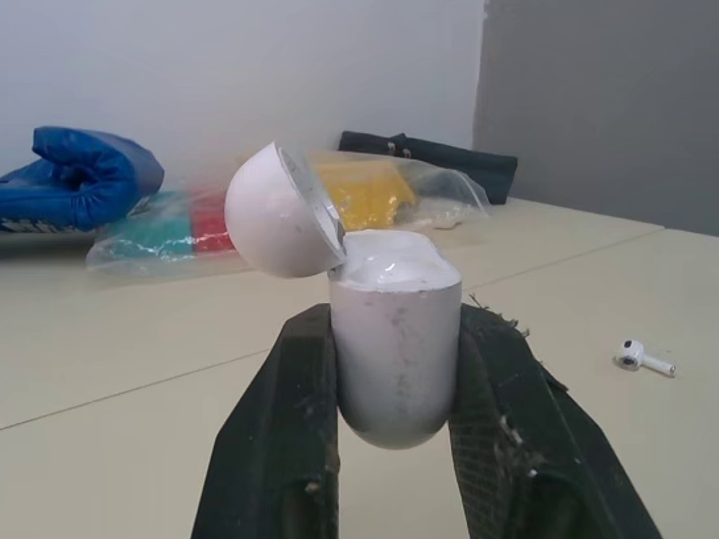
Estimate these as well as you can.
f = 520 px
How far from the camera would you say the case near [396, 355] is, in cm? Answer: About 7 cm
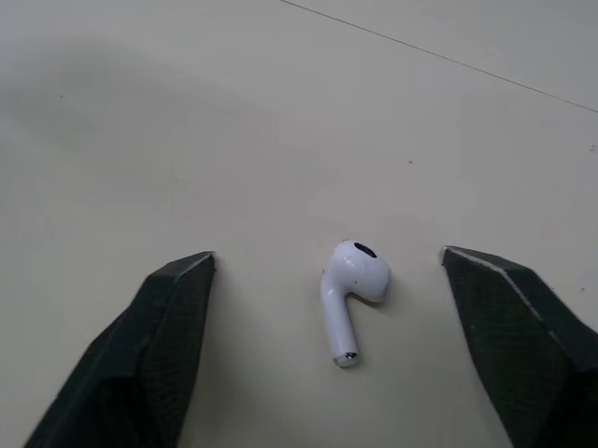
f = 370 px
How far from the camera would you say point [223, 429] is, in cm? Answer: About 8 cm
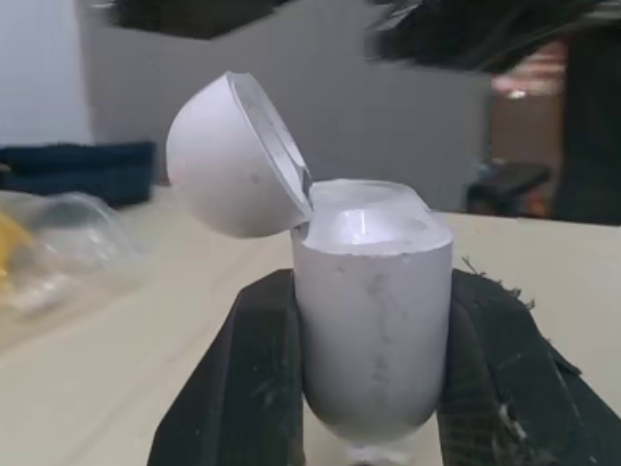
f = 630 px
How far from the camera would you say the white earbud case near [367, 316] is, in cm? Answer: About 7 cm
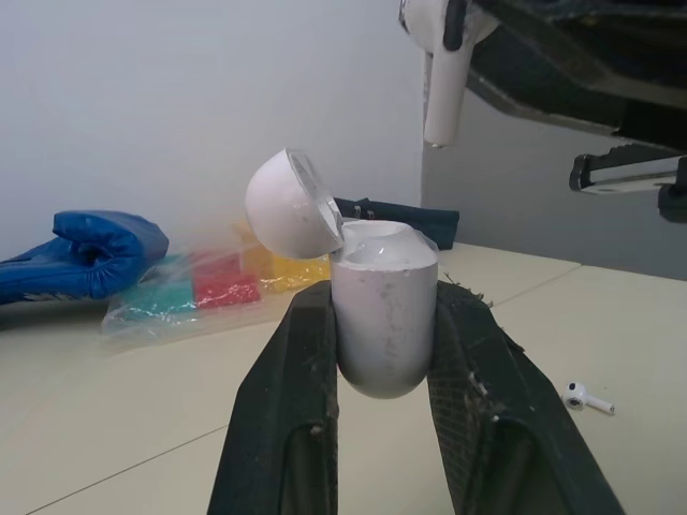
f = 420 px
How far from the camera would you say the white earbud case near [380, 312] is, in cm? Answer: About 7 cm
